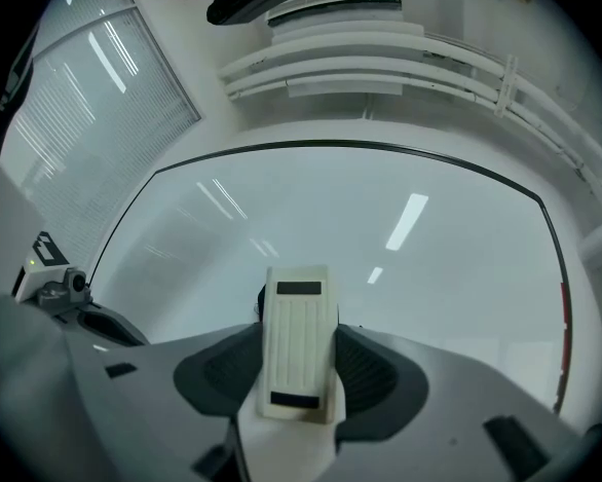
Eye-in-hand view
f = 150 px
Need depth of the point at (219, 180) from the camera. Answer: approximately 11.4 inches
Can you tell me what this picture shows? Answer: A wide-angle view shows a gripper holding a cream-coloured ridged block in front of a shiny white board that reflects ceiling lights, with white pipes and a window with blinds nearby.
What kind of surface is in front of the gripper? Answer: A glossy white board with a dark border
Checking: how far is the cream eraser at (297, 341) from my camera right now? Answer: approximately 3.4 inches
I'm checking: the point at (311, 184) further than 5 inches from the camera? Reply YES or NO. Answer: YES
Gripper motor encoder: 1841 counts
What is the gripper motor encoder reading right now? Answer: The gripper motor encoder reads 1841 counts.
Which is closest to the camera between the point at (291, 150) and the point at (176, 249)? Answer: the point at (176, 249)
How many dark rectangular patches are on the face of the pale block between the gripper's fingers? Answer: There are two dark patches on it.
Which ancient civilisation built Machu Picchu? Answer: Machu Picchu was built by the Inca in the 15th century.
